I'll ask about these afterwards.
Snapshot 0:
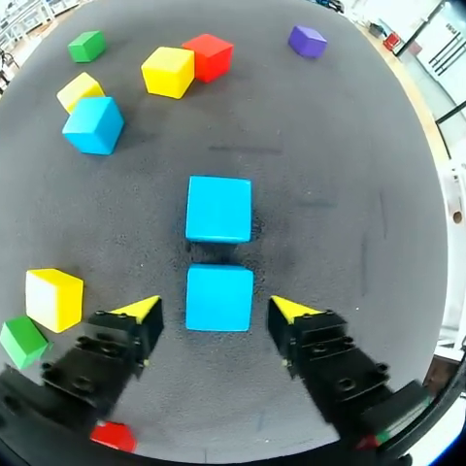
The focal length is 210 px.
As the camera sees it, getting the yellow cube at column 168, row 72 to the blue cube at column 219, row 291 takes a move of 3.6 centimeters to the right, 13.4 centimeters down and 1.9 centimeters back.
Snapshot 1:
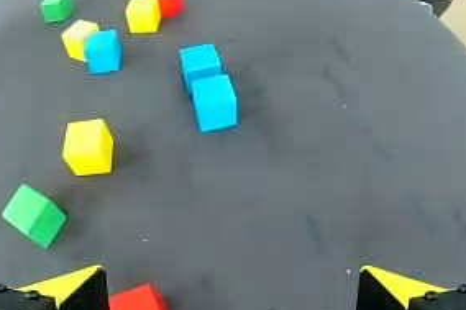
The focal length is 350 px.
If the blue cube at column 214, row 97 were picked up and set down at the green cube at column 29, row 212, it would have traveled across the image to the left.
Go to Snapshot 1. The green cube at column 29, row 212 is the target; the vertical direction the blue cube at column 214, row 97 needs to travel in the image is down.
